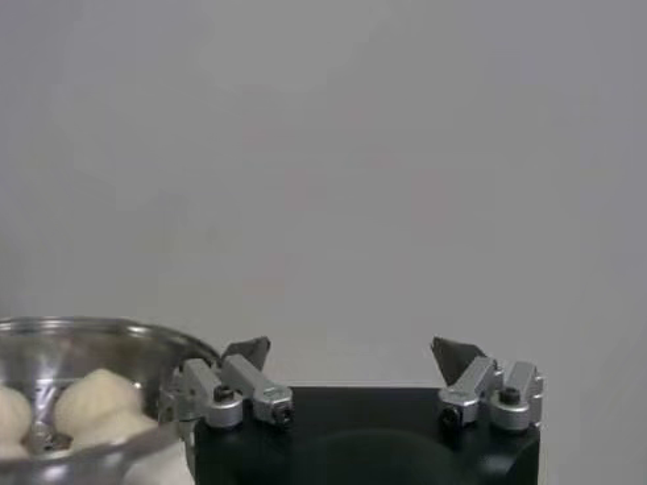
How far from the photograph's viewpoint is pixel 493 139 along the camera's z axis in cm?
48.7

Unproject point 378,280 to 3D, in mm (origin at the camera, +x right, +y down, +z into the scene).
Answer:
(71, 48, 549)

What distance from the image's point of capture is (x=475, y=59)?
49.9cm

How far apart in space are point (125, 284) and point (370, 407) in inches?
27.59

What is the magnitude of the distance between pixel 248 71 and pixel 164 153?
0.651 feet

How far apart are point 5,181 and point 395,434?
3.452 feet

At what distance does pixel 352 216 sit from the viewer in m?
0.566

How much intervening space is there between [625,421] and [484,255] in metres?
0.216

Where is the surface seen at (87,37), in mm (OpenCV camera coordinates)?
(-435, -378, 799)

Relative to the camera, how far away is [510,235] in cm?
47.6

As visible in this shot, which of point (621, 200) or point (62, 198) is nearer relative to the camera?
point (621, 200)

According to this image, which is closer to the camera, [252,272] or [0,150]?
[252,272]

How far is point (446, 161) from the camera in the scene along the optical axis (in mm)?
512

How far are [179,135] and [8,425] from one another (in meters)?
0.468

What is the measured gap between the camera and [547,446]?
1.507 ft

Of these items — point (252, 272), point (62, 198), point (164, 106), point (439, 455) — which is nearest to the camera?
point (439, 455)

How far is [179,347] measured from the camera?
48.3 centimetres

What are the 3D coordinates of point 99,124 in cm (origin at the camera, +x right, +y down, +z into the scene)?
(-40.4, -21.3, 78.3)

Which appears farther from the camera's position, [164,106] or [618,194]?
[164,106]

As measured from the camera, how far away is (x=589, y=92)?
446 millimetres

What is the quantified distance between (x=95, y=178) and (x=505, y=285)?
2.331 feet

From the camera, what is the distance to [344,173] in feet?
1.876

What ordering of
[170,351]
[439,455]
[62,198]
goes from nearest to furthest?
1. [439,455]
2. [170,351]
3. [62,198]
